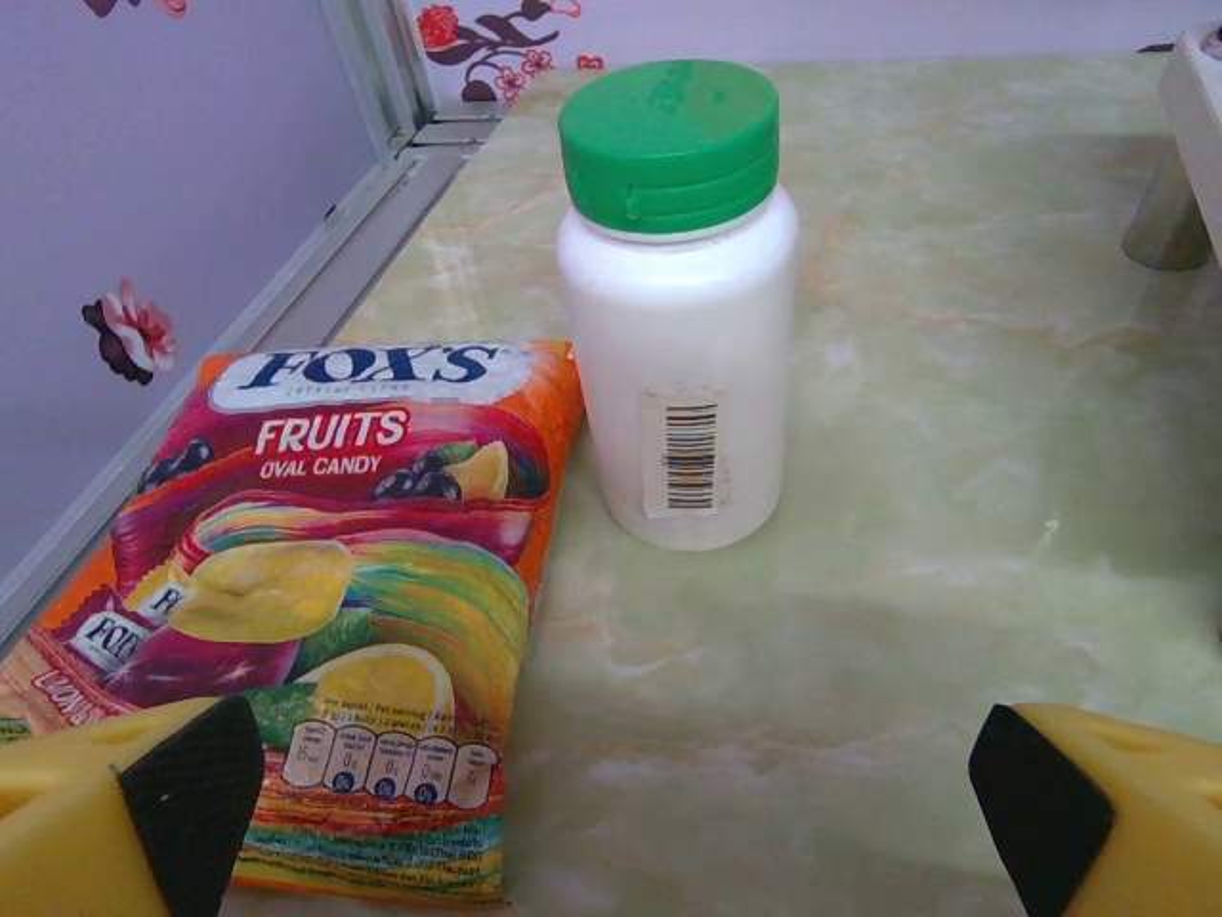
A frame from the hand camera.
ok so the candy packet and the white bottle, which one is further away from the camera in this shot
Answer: the candy packet
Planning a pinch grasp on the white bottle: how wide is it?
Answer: 4.5 centimeters
